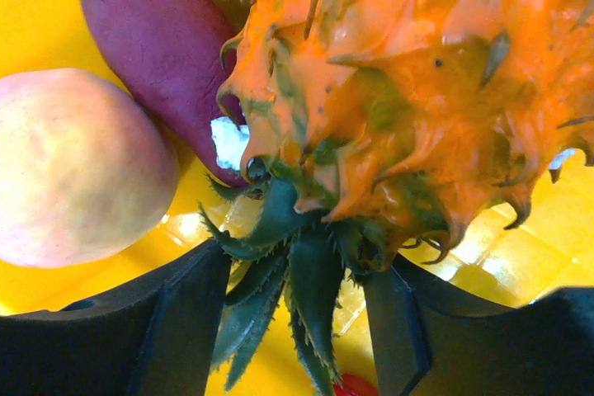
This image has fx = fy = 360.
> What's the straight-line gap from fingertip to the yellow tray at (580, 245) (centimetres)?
11.6
